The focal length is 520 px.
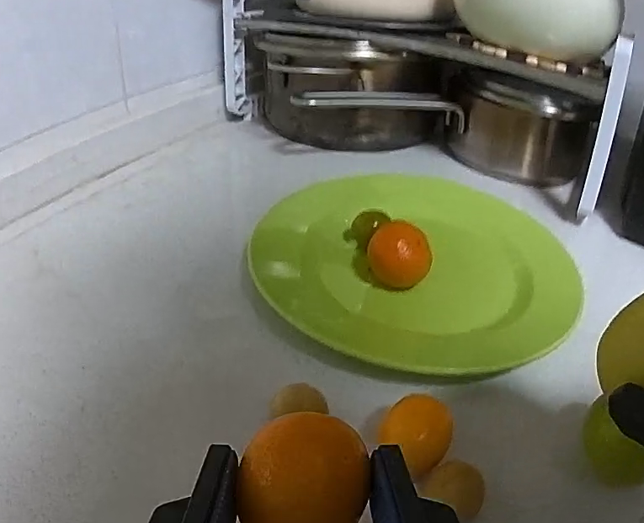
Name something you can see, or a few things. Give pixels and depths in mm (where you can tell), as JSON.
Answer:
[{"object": "green plate", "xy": [520, 296], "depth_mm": 319}, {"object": "small green fruit", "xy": [366, 221]}, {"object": "rack", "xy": [428, 43], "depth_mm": 417}, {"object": "mandarin", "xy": [419, 430], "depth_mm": 206}, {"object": "small orange", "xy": [398, 255], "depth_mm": 305}]

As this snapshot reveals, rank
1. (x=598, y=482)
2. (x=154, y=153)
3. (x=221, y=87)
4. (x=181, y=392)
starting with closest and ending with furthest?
(x=598, y=482)
(x=181, y=392)
(x=154, y=153)
(x=221, y=87)

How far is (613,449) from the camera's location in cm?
19.1

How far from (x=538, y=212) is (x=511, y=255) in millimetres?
107

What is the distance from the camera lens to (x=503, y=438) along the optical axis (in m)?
0.235

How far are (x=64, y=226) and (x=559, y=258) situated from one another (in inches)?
15.18

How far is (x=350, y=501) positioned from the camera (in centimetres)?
10.1

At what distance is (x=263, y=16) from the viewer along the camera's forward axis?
1.652ft

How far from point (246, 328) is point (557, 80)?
308mm

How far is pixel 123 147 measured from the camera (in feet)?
1.584

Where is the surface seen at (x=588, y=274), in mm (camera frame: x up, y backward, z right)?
(-5, -361, 204)

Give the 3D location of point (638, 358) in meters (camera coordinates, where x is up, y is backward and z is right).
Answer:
(-0.026, -0.130, 0.093)

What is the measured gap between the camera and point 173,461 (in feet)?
0.716

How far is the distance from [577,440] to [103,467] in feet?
0.778

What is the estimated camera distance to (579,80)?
14.31 inches

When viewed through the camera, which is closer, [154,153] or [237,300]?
[237,300]

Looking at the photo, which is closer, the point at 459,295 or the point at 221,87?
the point at 459,295

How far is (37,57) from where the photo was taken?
15.00 inches
